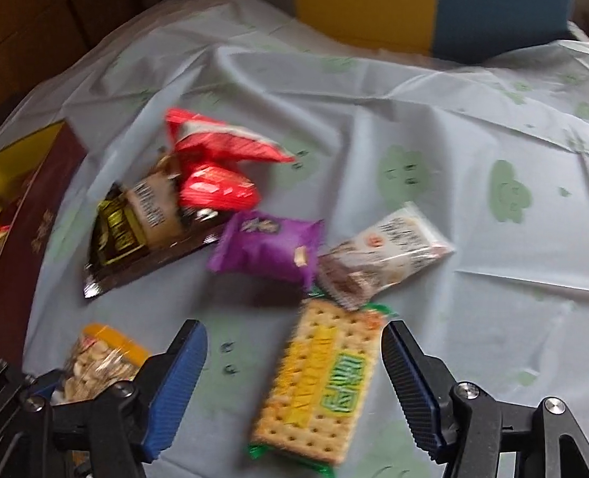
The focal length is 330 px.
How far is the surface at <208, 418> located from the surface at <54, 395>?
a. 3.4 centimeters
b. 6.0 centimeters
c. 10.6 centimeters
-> c
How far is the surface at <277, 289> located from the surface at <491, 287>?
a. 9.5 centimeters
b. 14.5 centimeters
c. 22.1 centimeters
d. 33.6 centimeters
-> b
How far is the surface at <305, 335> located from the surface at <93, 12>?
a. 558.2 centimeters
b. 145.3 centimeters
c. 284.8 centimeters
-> b
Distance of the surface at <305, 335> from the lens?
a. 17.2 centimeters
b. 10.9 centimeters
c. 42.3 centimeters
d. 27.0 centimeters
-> a
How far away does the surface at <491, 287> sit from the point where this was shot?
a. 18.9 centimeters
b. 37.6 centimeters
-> a
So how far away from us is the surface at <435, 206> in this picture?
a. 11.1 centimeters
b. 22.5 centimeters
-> b
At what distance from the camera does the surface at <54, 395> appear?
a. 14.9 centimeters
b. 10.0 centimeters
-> a
